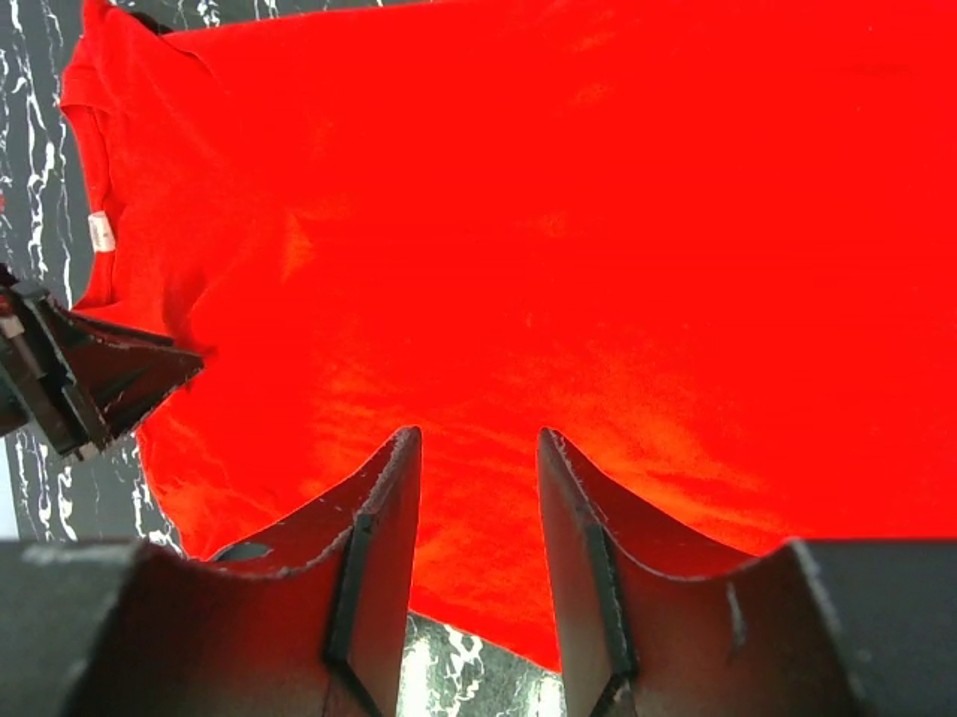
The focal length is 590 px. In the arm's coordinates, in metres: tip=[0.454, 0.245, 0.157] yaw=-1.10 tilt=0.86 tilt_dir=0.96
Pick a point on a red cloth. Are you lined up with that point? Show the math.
Red cloth: pixel (598, 226)
Spot straight below the gripper: (626, 370)
Error right in the image ≈ -0.013 m
Error up in the image ≈ 0.065 m
Image right, in the arm's axes = (cos(yaw), sin(yaw)) = (cos(-1.10), sin(-1.10)) = (0.454, -0.891)
Image up, in the arm's axes = (-sin(yaw), cos(yaw)) = (0.891, 0.454)
Move = error right * image right + error up * image up = -0.013 * (0.454, -0.891) + 0.065 * (0.891, 0.454) = (0.052, 0.041) m
Target = tip + move = (0.454, 0.245) + (0.052, 0.041) = (0.506, 0.286) m
Length of the move = sqrt(0.052^2 + 0.041^2) = 0.066 m
Lined up (within 0.02 m)? 0.066 >= 0.02, so no
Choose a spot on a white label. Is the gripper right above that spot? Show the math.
White label: pixel (100, 230)
Spot straight below the gripper: (626, 370)
Error right in the image ≈ -0.378 m
Error up in the image ≈ 0.081 m
Image right, in the arm's axes = (cos(yaw), sin(yaw)) = (cos(-1.10), sin(-1.10)) = (0.454, -0.891)
Image up, in the arm's axes = (-sin(yaw), cos(yaw)) = (0.891, 0.454)
Move = error right * image right + error up * image up = -0.378 * (0.454, -0.891) + 0.081 * (0.891, 0.454) = (-0.099, 0.374) m
Target = tip + move = (0.454, 0.245) + (-0.099, 0.374) = (0.355, 0.619) m
Length of the move = sqrt((-0.099)^2 + 0.374^2) = 0.387 m
Lined up (within 0.02 m)? 0.387 >= 0.02, so no
